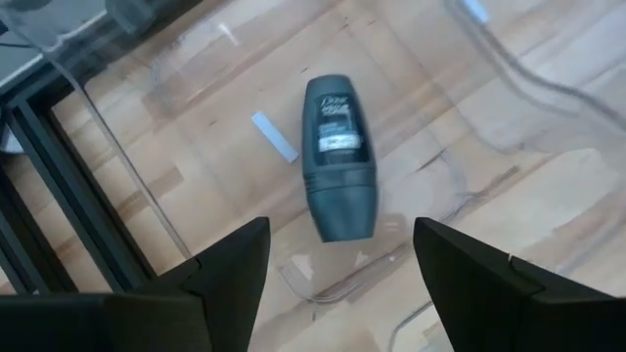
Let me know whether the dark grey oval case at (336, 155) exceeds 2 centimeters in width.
yes
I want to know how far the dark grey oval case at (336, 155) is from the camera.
The dark grey oval case at (336, 155) sits about 18.6 centimeters away.
